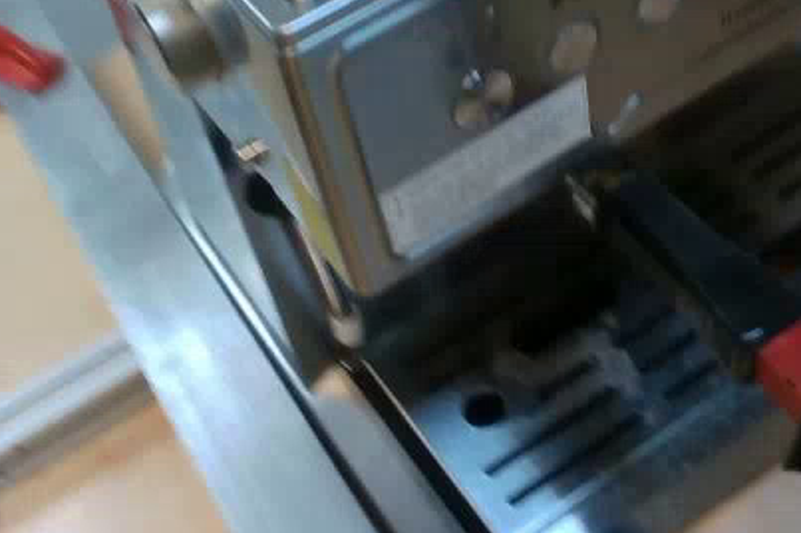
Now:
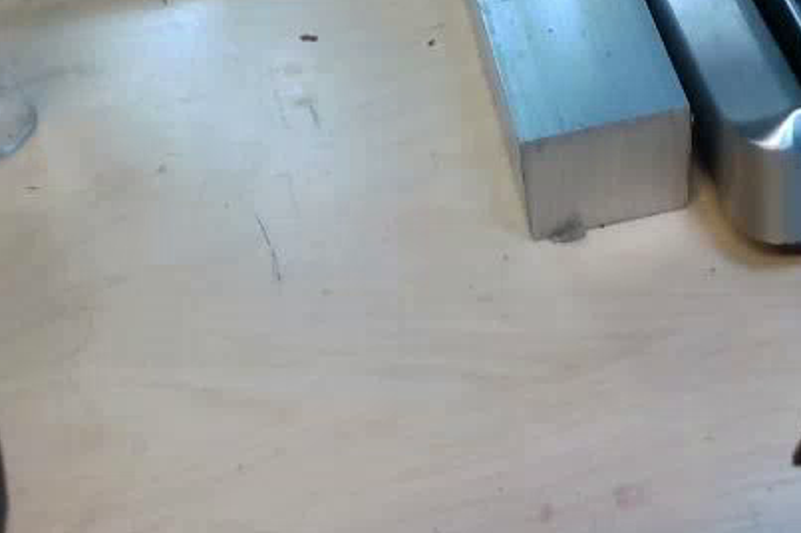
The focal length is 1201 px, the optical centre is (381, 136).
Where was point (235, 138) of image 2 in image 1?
out of view
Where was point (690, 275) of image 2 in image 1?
out of view
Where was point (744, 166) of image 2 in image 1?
out of view
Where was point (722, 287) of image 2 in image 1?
out of view
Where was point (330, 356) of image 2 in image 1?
out of view
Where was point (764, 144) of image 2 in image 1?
out of view
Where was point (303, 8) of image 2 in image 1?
out of view
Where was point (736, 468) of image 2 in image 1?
out of view
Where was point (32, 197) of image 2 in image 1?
out of view
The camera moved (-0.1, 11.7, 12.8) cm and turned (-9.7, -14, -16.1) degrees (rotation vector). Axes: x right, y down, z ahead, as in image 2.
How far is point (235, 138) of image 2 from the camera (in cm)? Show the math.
In image 1: out of view, so can't triangulate
Estimated depth ~ 43.8 cm
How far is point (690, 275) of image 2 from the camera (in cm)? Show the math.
In image 1: out of view, so can't triangulate
Estimated depth ~ 37.0 cm
